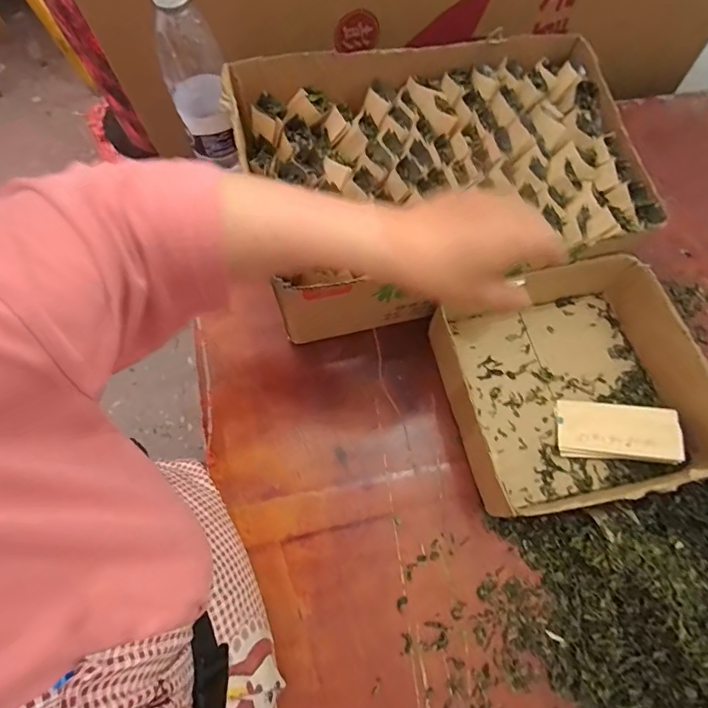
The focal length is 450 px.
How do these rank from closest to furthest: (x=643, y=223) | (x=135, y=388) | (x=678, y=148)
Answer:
(x=643, y=223) → (x=678, y=148) → (x=135, y=388)

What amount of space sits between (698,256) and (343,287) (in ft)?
1.59

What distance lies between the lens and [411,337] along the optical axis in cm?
50.5

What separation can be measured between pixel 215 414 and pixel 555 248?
1.184 ft

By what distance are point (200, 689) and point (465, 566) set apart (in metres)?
0.25

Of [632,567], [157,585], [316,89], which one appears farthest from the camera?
[316,89]

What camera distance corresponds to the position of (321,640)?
0.41 meters

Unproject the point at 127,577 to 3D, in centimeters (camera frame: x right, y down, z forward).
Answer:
(-12.2, 12.0, 23.9)

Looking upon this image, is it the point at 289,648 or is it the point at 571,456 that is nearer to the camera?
the point at 289,648

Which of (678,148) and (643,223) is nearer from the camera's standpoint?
(643,223)

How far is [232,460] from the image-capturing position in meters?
0.46

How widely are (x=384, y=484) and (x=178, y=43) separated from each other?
46.1 cm

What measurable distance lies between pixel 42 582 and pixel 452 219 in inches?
10.96

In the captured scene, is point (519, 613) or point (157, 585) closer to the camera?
point (157, 585)

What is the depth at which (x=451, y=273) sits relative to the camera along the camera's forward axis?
28.6cm

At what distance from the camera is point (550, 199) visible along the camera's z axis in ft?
1.51

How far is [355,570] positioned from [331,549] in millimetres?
30

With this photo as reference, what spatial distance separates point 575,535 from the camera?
411 mm

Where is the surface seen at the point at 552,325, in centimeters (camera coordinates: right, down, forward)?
(22.7, -3.2, 51.1)

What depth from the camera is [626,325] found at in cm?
50.7

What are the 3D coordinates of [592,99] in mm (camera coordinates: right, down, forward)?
(267, -284, 502)

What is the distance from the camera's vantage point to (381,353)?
0.50 meters

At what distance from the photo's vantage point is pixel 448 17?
0.54 m
